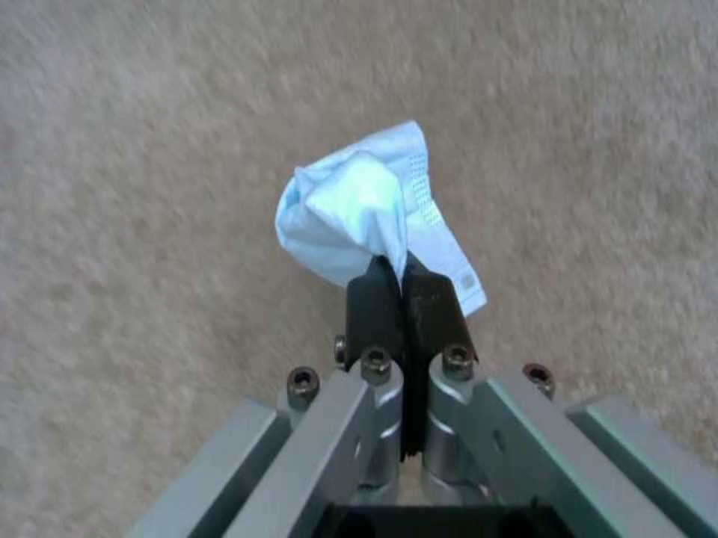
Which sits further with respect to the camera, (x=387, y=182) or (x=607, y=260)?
(x=607, y=260)

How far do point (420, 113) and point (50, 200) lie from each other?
7.60 inches

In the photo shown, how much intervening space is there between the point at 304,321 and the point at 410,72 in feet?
0.389

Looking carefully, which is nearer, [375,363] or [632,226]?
[375,363]

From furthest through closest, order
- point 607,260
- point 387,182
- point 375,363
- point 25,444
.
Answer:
point 607,260 → point 25,444 → point 387,182 → point 375,363

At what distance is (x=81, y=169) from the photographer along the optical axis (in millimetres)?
185

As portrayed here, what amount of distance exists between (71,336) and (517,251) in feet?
0.745

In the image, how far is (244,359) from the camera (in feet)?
0.589

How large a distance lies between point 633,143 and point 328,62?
0.178 m

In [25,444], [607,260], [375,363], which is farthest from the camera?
[607,260]

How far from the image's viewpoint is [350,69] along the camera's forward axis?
201 mm

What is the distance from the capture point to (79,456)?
6.66 inches

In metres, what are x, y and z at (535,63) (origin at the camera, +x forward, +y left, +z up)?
(0.210, -0.102, 0.090)

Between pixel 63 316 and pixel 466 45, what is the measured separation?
0.236 meters

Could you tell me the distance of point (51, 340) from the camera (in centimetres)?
17.4

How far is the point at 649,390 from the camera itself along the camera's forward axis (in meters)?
0.193

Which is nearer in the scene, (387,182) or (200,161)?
(387,182)

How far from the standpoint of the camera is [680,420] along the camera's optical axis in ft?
0.631

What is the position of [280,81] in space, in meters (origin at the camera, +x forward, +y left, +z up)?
(0.198, 0.043, 0.077)

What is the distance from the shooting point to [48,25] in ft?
0.630

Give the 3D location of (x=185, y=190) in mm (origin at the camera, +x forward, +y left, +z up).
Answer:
(187, 89, 31)

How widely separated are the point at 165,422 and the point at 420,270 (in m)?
0.134

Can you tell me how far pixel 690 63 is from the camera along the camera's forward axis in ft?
0.715
